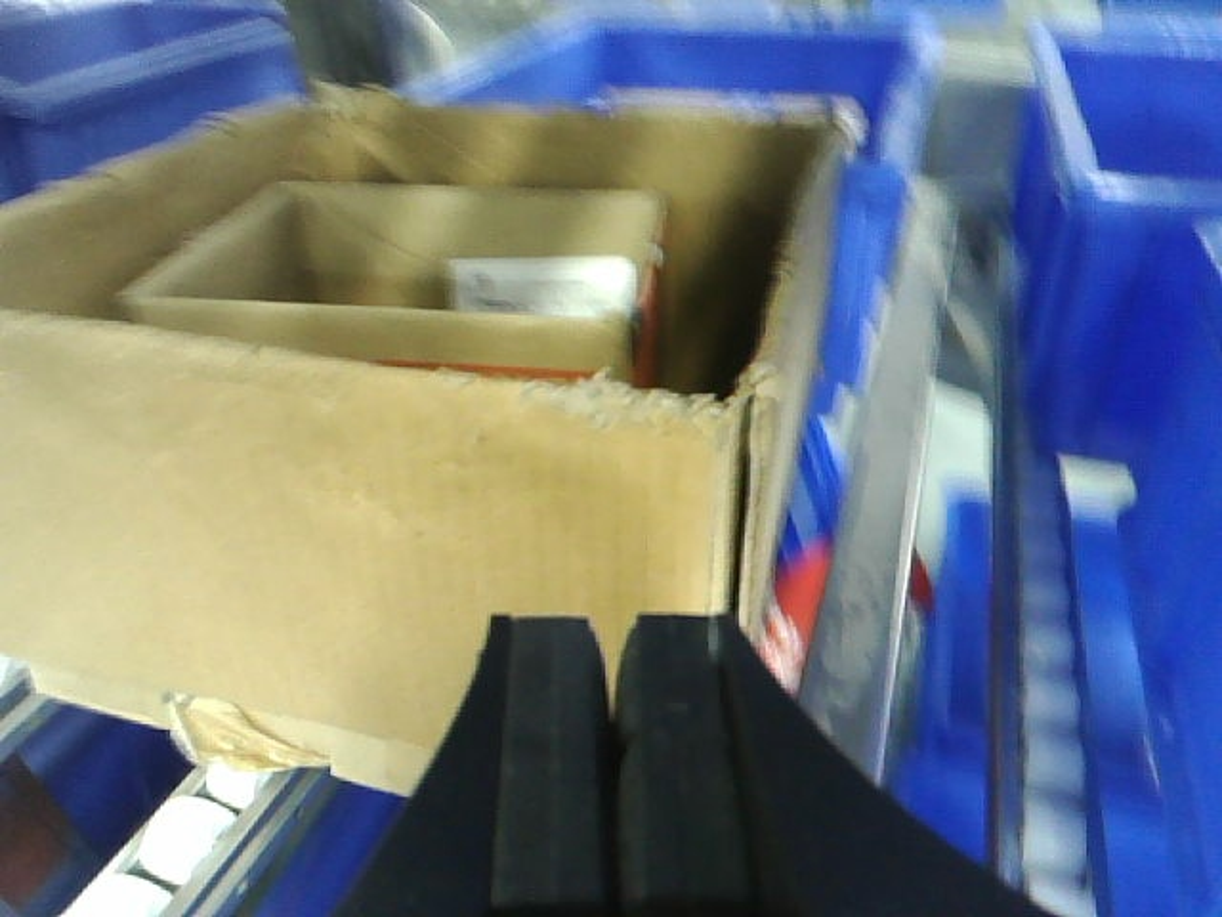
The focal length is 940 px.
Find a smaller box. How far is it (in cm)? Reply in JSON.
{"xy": [346, 268], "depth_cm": 48.0}
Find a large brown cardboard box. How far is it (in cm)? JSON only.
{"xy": [287, 535], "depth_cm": 27.5}
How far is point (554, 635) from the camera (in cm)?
10.5
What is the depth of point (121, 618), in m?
0.325
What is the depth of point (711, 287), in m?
0.490
